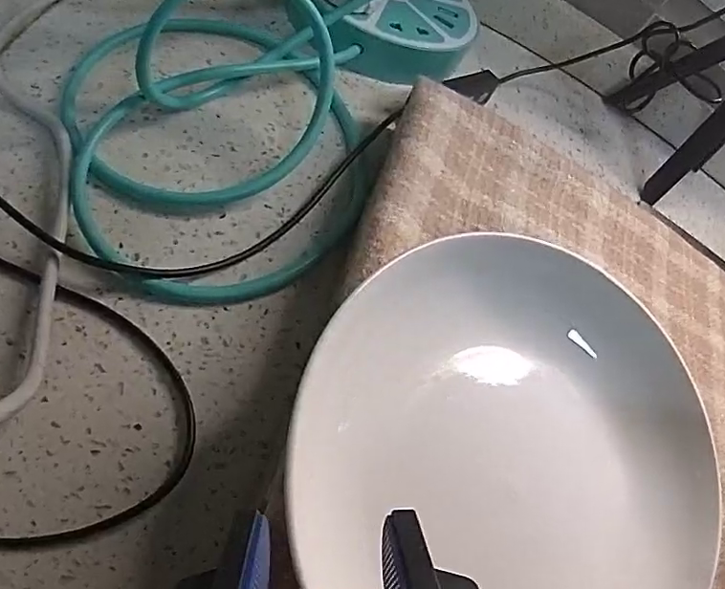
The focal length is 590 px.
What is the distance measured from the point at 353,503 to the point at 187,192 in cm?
15.2

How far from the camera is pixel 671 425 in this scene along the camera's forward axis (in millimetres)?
216

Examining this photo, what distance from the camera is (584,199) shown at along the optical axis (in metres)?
0.290

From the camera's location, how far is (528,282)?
21.7 centimetres

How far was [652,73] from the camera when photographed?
378mm

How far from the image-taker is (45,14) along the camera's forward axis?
0.889 feet

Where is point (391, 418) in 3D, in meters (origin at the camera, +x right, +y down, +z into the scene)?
(0.010, 0.040, 0.189)

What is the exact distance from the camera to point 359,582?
0.161 meters

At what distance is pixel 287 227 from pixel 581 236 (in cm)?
14.3

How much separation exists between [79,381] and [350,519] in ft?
0.362

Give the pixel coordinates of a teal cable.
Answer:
(222, 198)

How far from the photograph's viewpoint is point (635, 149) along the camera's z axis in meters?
0.401

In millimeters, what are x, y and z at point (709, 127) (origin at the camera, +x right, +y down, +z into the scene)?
(225, -115, 326)

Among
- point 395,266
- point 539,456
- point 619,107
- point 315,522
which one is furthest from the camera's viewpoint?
point 619,107

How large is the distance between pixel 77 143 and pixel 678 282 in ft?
1.026

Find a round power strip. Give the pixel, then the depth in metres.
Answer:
[405,18], 0.319 metres

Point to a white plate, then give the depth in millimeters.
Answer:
(505, 448), 205 millimeters

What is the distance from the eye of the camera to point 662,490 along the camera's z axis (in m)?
0.210

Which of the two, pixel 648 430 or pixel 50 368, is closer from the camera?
pixel 50 368

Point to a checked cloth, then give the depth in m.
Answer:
(672,238), 0.308 m

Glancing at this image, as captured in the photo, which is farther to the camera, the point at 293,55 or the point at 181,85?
the point at 293,55
